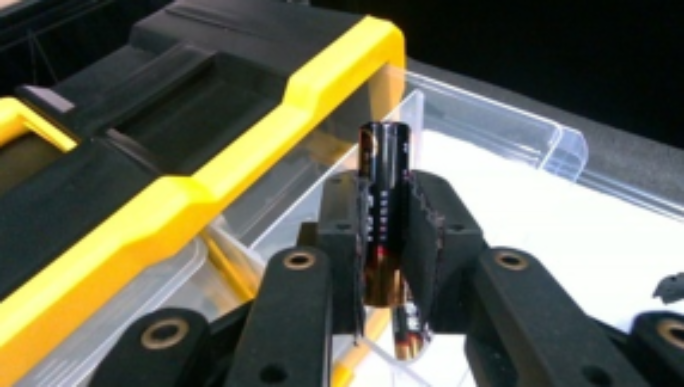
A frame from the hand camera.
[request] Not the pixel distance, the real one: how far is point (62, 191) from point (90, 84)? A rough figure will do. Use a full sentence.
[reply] Point (90, 84) lies at a distance from point (62, 191) of about 9 centimeters.
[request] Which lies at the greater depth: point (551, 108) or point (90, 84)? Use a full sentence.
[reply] Of point (551, 108) and point (90, 84), the one sitting further away is point (551, 108).
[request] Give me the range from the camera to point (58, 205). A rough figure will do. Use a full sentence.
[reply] The depth of point (58, 205) is 13 centimeters.
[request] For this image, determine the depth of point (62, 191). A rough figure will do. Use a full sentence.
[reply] The depth of point (62, 191) is 13 centimeters.
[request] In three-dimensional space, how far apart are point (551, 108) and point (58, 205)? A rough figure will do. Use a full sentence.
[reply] Point (551, 108) and point (58, 205) are 142 centimeters apart.
